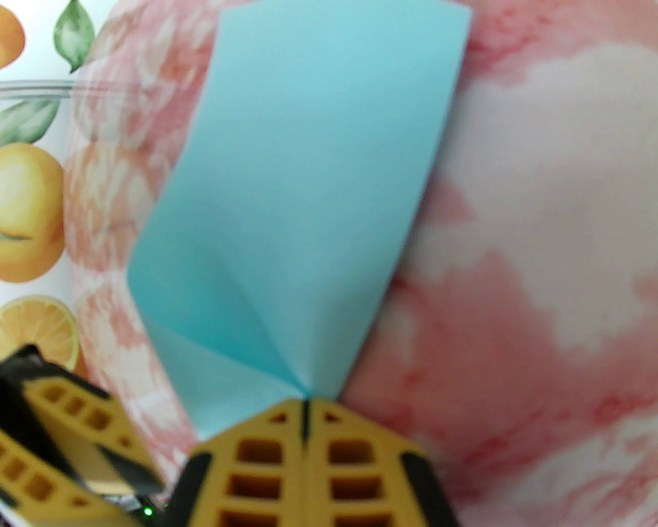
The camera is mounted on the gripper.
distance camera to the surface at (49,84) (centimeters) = 45.1
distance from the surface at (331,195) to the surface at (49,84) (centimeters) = 72.0
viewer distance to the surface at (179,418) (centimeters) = 18.0
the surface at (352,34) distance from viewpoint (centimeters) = 6.6
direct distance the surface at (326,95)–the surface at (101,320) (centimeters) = 34.1
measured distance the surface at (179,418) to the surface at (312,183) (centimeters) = 17.4
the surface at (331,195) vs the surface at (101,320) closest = surface at (331,195)
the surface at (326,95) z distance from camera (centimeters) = 7.5
